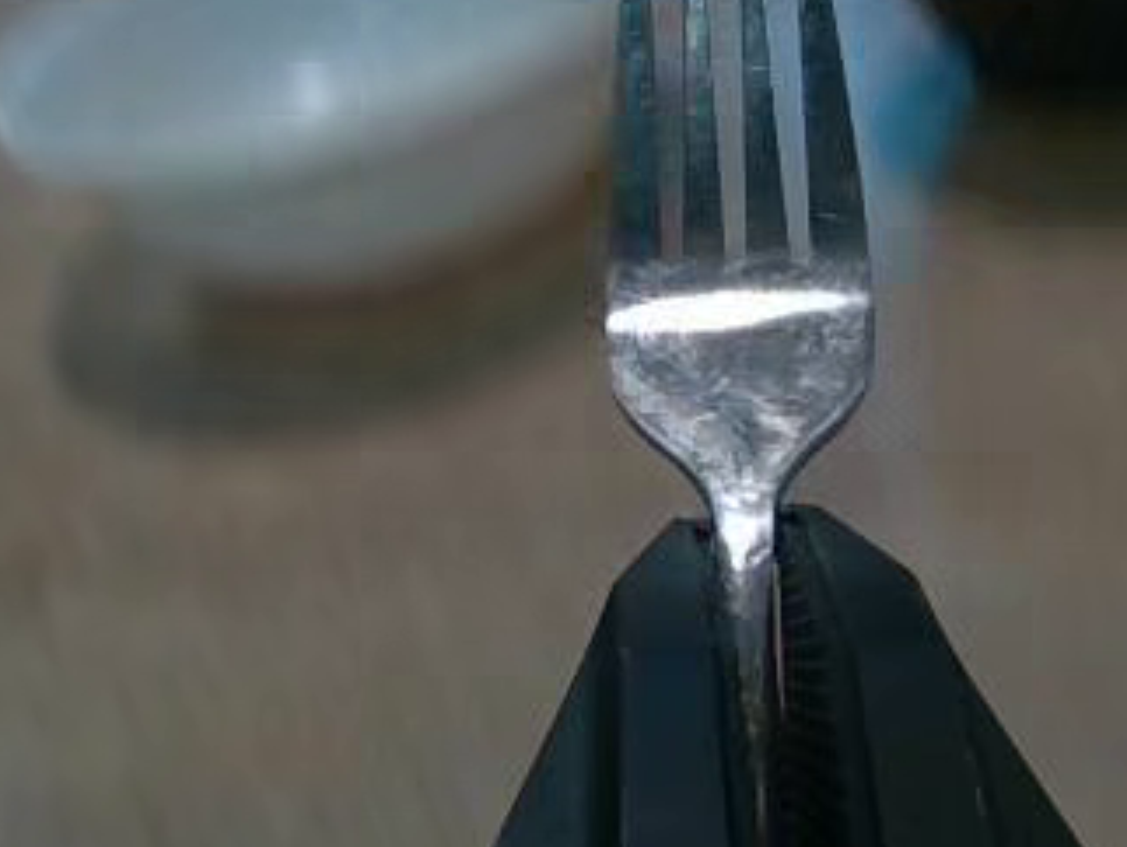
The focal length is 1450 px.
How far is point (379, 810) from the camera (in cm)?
16.6
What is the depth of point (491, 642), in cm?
17.7
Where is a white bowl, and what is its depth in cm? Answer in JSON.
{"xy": [253, 89], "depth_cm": 32.0}
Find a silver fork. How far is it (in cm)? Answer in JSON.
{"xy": [736, 334], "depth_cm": 12.9}
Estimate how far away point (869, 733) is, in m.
0.078
